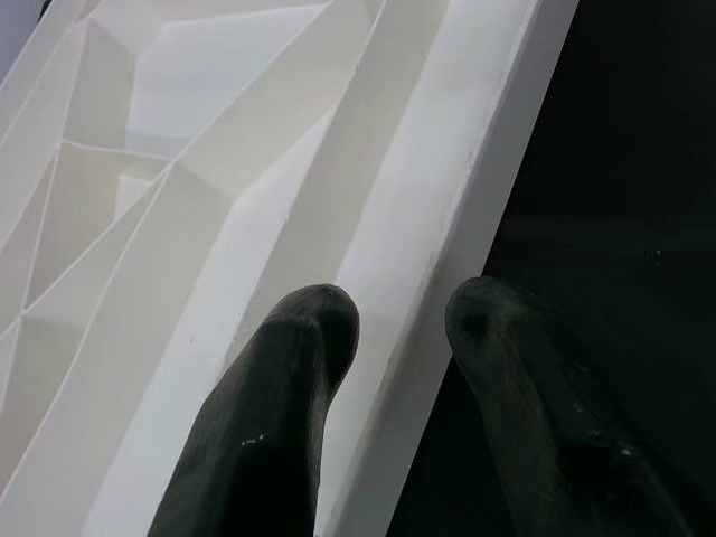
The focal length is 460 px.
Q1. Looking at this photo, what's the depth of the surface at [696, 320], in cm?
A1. Roughly 10.7 centimeters.

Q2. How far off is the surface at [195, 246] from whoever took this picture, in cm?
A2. Around 17.6 centimeters.

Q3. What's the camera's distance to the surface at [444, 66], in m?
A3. Depth: 0.150 meters.

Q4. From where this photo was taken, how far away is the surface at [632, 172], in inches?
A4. Maybe 4.9 inches.

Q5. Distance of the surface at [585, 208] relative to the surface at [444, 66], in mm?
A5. That's roughly 66 millimeters.

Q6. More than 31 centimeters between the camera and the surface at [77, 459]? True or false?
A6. False

